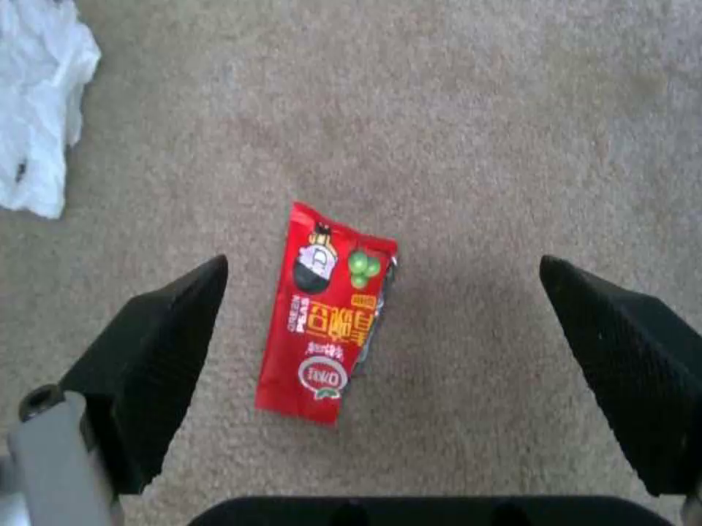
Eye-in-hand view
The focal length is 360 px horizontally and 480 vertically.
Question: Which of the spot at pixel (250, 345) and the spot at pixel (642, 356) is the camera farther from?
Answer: spot at pixel (250, 345)

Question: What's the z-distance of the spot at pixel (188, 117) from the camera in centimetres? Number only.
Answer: 20.7

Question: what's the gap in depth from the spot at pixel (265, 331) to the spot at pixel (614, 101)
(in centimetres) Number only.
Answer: 5.2

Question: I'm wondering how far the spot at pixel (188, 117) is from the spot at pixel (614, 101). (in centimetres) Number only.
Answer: 26.5

